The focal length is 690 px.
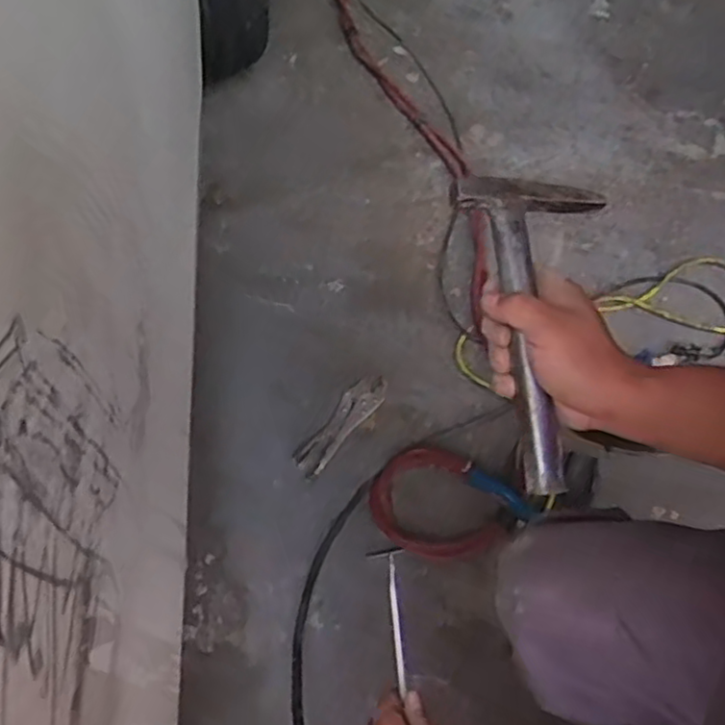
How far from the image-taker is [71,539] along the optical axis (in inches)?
14.98

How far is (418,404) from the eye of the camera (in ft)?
3.72

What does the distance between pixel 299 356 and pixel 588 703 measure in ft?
2.39

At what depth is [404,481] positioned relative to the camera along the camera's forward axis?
1.04 meters

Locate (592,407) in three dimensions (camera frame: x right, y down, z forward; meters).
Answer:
(0.152, 0.030, 0.454)

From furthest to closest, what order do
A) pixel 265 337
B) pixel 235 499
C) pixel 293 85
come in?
pixel 293 85
pixel 265 337
pixel 235 499

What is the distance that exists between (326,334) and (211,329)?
0.21 meters

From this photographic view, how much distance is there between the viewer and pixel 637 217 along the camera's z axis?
1.34 meters

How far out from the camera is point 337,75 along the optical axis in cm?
150.2

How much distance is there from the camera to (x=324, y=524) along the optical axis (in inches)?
41.55

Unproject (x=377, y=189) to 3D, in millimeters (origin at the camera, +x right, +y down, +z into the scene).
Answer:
(30, -344, 1367)

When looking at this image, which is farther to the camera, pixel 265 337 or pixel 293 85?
pixel 293 85

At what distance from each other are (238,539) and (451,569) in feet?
1.03

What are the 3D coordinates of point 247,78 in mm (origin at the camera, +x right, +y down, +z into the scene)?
(-238, -587, 1418)

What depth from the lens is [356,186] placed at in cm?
135.2

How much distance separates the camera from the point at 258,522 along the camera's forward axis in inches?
40.78

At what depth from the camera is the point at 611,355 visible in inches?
17.55

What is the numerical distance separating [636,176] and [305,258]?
2.292 ft

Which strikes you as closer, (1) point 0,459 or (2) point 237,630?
(1) point 0,459

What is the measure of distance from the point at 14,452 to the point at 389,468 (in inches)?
29.79

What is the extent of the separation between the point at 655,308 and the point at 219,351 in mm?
769

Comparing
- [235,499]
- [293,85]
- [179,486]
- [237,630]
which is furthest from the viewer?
[293,85]

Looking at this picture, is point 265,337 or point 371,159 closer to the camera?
point 265,337
